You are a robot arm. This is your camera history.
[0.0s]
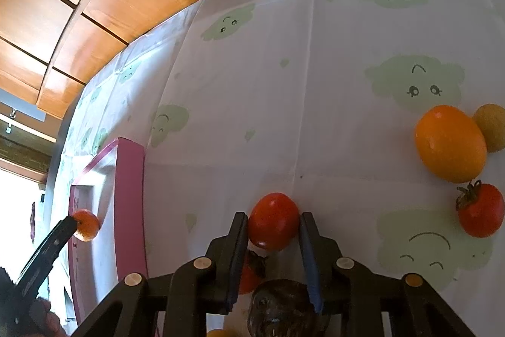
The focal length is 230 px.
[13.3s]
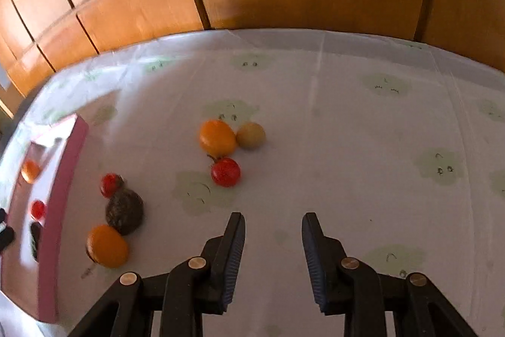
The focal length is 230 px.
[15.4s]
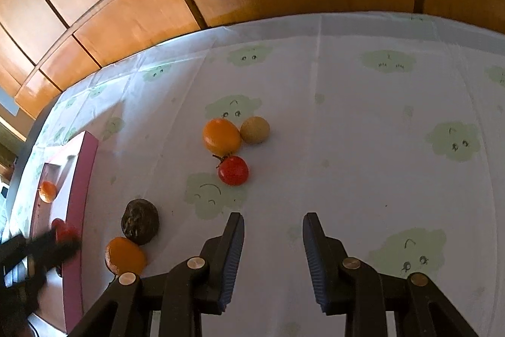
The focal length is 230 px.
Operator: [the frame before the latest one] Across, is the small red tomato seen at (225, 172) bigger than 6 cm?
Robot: no
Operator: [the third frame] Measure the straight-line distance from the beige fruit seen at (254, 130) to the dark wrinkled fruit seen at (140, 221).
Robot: Roughly 13.6 cm.
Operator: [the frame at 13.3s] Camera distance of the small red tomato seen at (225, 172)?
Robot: It's about 19.2 cm away.
